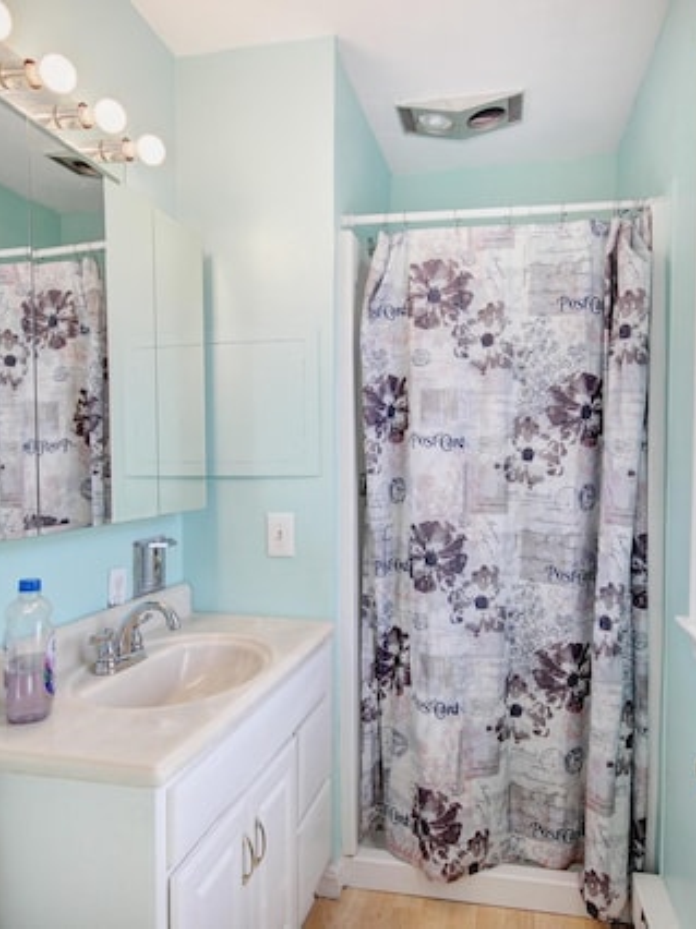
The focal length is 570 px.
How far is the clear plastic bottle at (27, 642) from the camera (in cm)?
107.8
